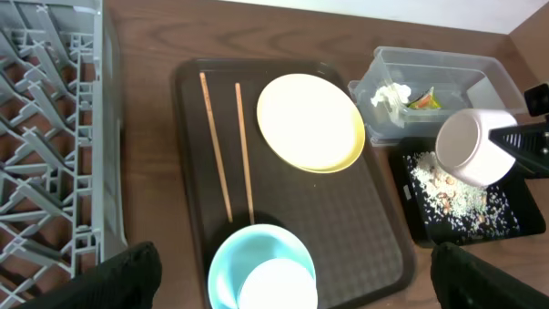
The lateral offset of the yellow plate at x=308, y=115 from the gripper fingertips is 25 millimetres right.
Along where the gripper points, the separation between its tips and the yellow plate is 408 millimetres.
The side offset from the fingertips to the light-blue bowl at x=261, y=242 works out to 36 millimetres left.
Along the camera's viewing axis, the light-blue bowl is 343 millimetres out.
